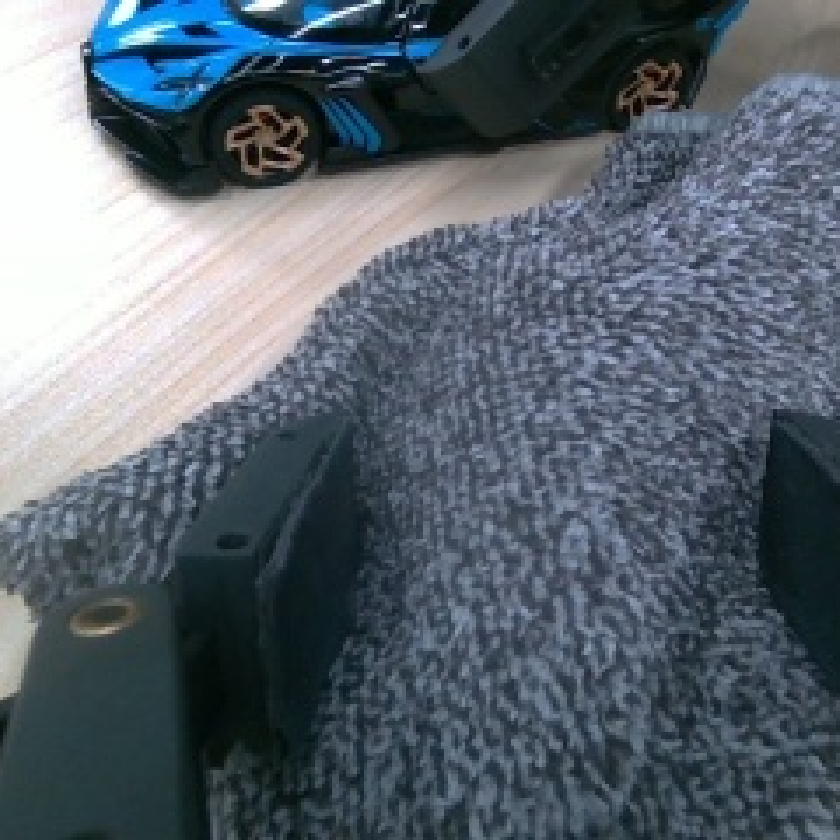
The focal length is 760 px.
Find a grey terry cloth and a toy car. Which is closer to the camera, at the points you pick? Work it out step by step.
Grey terry cloth: at (561, 355), depth ≈ 10.0 cm
Toy car: at (253, 92), depth ≈ 14.9 cm
Depths: 10.0 < 14.9
Closer to the camera: grey terry cloth
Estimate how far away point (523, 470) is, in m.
0.090
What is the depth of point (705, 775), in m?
0.075
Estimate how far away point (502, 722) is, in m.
0.074
